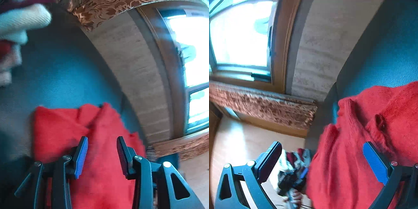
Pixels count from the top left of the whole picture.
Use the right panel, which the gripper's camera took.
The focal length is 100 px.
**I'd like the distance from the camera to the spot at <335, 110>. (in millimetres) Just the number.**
396

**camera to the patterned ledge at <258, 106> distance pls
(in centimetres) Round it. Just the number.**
86

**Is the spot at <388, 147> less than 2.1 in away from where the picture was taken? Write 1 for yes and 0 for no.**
0

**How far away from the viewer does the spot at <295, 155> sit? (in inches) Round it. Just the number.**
23

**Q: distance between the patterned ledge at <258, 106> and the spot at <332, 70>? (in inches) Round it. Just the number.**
29

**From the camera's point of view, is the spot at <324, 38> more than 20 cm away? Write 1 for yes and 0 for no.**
1

